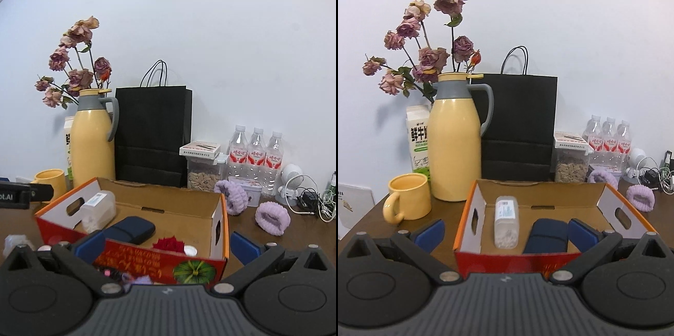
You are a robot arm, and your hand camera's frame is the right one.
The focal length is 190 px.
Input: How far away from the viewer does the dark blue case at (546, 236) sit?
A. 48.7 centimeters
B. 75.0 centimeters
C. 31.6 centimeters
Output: C
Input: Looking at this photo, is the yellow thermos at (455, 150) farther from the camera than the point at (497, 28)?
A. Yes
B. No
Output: B
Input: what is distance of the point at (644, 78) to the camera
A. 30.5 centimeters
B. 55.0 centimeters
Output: B
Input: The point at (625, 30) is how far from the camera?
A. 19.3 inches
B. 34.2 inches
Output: A
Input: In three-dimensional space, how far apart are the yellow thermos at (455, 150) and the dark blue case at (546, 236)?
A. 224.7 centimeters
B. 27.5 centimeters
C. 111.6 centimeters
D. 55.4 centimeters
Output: B
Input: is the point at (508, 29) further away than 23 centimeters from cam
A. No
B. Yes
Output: B
